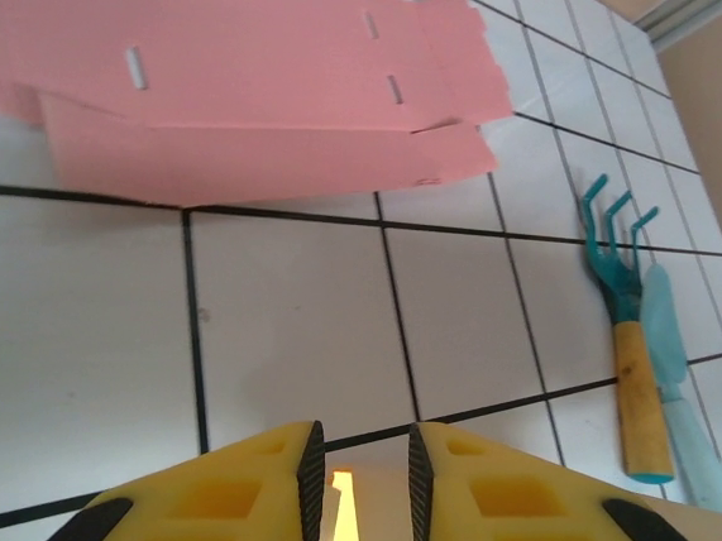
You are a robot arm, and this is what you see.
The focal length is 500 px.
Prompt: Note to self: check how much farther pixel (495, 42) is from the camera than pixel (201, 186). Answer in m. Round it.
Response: around 0.18 metres

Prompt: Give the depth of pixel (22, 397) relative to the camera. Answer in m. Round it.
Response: around 0.15 metres

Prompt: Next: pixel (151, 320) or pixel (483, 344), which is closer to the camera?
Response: pixel (151, 320)

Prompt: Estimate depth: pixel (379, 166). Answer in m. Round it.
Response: around 0.26 metres

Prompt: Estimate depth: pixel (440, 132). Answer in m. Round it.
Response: around 0.29 metres

